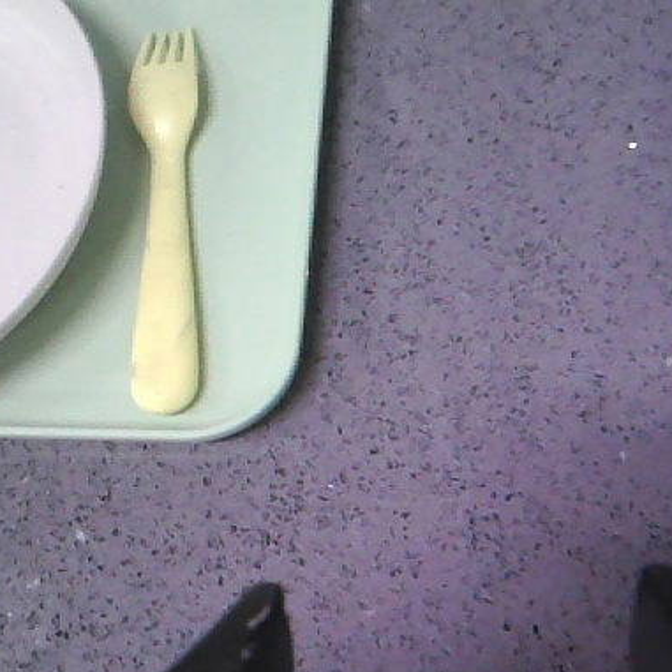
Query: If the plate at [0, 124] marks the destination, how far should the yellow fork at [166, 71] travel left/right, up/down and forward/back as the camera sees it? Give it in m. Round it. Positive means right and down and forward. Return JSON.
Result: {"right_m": -0.06, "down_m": 0.02, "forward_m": 0.00}
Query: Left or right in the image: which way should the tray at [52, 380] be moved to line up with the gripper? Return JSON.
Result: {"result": "right"}
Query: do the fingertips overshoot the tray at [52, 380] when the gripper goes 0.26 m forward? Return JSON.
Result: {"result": true}
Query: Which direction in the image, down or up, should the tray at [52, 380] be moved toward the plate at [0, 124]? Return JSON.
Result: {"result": "up"}
